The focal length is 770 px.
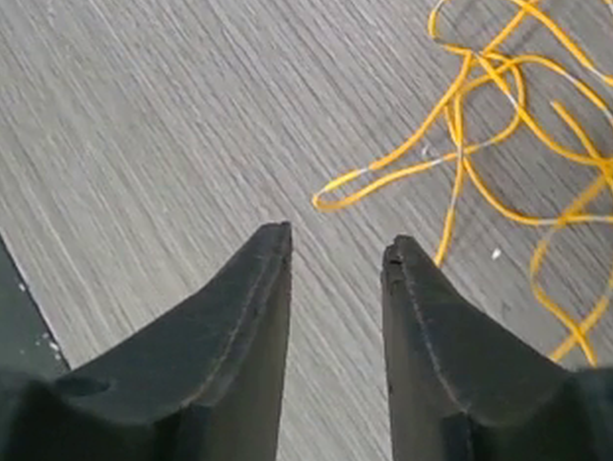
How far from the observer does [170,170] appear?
0.27 metres

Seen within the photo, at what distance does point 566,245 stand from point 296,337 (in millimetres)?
92

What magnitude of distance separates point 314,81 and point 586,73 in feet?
0.27

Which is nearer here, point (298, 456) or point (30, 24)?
point (298, 456)

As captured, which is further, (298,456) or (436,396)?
(298,456)

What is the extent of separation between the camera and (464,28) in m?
0.20

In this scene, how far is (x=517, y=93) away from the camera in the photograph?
19.5cm

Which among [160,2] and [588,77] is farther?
[160,2]

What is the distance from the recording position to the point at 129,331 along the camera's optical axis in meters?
0.29

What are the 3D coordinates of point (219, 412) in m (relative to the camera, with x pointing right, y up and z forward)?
(-0.007, -0.016, 0.069)

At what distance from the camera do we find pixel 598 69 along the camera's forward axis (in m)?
0.18

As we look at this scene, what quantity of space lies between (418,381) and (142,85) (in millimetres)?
213

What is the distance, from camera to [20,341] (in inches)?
12.84

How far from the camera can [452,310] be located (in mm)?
101

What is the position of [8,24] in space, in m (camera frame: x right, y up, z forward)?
(-0.119, 0.083, 0.308)

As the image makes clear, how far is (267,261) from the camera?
123 millimetres

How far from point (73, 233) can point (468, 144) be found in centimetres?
16.5
